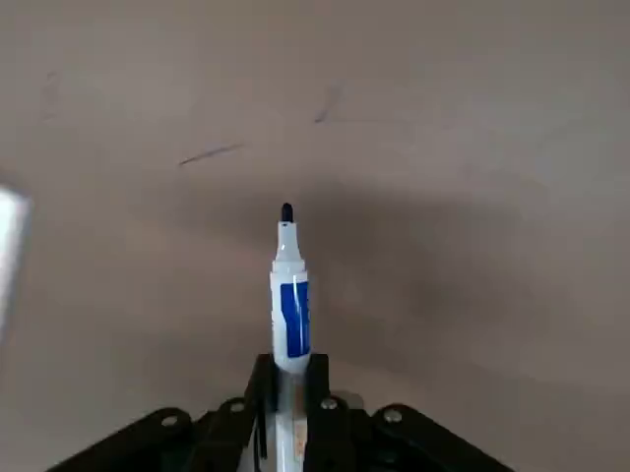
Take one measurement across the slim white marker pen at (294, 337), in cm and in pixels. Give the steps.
Physical size ~ 1.3 cm
Edges: (273, 338), (309, 337)
Apparent size = sqrt((309 - 273)**2 + (338 - 337)**2) = 36 px
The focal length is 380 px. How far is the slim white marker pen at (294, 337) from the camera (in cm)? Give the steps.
Depth = focal length * physical size / apparent size = 380 * 1.3 / 36 = 13.7 cm
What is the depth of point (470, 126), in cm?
18.0
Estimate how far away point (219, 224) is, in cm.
22.6
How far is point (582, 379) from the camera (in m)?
0.177
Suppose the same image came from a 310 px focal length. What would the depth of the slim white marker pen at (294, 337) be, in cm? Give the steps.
Depth = focal length * physical size / apparent size = 310 * 1.3 / 36 = 11.2 cm
